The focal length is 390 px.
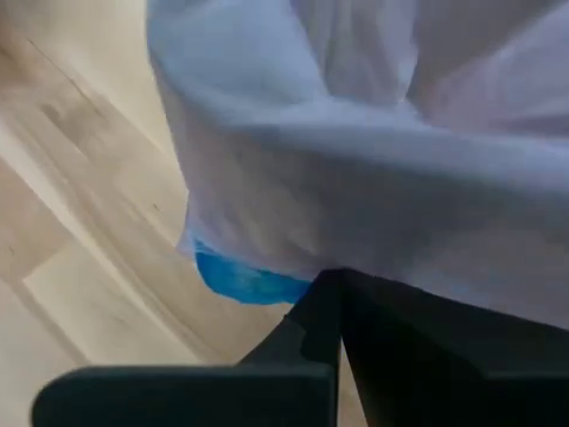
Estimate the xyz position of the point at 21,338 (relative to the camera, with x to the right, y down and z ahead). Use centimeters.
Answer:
(-17.2, 8.2, 25.7)

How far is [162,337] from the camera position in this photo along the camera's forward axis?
259 mm

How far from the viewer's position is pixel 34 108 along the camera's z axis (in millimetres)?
316

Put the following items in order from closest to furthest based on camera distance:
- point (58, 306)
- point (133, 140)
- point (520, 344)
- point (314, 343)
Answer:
point (520, 344)
point (314, 343)
point (58, 306)
point (133, 140)

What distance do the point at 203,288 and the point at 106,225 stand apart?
0.086 metres

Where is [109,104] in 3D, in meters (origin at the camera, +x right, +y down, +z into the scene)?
(-0.143, -0.089, 0.320)

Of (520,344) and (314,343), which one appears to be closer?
(520,344)

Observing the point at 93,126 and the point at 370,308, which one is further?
the point at 93,126

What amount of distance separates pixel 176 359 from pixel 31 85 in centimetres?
25.3

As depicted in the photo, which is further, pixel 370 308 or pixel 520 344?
pixel 370 308

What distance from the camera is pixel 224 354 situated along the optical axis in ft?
0.842

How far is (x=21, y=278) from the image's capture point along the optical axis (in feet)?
0.887

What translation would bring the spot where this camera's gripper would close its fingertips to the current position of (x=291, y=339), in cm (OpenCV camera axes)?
(-1.4, 0.3, -4.2)

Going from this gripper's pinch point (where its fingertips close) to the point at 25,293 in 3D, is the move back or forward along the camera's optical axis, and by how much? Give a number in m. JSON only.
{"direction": "forward", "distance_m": 0.158}

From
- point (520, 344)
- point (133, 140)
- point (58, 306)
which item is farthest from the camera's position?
point (133, 140)

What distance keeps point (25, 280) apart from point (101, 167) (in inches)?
3.73

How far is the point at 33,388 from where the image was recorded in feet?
0.809

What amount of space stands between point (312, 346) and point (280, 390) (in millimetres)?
29

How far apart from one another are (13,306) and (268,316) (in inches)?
6.75

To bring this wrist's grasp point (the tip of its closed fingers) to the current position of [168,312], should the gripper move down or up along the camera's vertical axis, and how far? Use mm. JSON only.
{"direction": "down", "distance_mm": 48}

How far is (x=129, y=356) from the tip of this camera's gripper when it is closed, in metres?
0.201

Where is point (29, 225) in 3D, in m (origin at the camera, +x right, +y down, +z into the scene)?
(-0.184, 0.009, 0.283)

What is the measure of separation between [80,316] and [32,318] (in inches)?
1.21

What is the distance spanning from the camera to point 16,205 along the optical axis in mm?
288

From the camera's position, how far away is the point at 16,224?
0.283 meters

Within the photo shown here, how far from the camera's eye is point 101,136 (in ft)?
1.016

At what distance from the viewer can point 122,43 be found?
34.2cm
